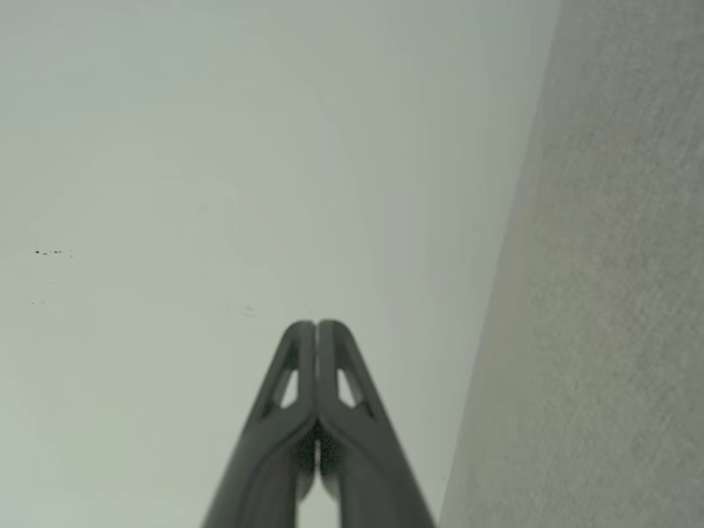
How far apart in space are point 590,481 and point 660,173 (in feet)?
0.481

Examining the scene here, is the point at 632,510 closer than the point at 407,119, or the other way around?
the point at 632,510

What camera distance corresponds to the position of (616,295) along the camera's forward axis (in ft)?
0.818

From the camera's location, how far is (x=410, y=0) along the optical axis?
54.5 cm

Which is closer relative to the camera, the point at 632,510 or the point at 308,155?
the point at 632,510

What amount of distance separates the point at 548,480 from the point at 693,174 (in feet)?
0.615

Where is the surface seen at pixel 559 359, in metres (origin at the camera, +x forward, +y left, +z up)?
(0.304, -0.114, -0.053)

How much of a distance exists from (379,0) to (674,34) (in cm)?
37.7

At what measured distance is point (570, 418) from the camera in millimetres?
285

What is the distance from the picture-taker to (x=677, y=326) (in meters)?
0.208

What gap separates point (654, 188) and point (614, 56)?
7.4 centimetres

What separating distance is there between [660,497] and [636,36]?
0.192m

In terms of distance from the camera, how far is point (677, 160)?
8.43 inches

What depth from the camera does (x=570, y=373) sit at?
29.0 cm

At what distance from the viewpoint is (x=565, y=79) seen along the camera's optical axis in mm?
316

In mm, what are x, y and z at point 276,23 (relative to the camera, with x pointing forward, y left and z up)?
(548, 76, 238)

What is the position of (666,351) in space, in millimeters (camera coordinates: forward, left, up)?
(213, -121, -34)

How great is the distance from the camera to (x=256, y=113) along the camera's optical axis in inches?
23.11

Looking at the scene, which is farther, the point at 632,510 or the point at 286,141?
the point at 286,141

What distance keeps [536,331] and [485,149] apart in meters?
0.327

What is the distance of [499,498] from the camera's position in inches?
15.45
